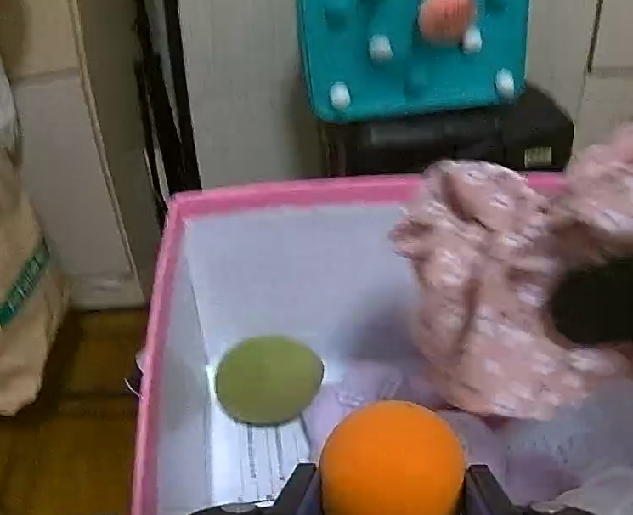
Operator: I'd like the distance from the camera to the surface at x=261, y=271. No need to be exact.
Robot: 28 cm
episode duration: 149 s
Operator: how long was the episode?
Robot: The episode lasted 149 s.
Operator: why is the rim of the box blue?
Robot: It isn't blue, the rim is pink.
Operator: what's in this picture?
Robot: A wrist or gripper camera view of an open pink-rimmed box with a few soft-looking items inside, plus some bags and cases around it on the floor.
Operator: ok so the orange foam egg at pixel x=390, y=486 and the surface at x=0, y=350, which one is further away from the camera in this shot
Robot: the surface at x=0, y=350
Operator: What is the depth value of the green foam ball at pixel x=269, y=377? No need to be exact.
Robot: 27 cm
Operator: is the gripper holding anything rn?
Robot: Yes, it has a rounded orange object between its black jaws.
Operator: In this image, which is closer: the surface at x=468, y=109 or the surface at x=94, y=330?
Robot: the surface at x=468, y=109
